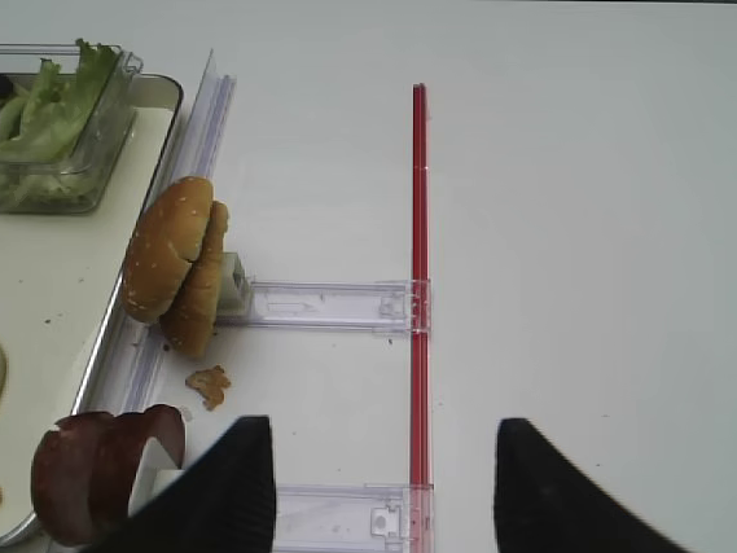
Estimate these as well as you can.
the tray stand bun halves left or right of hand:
left
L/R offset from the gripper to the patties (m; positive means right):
-0.102
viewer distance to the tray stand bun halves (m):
0.317
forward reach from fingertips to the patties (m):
0.225
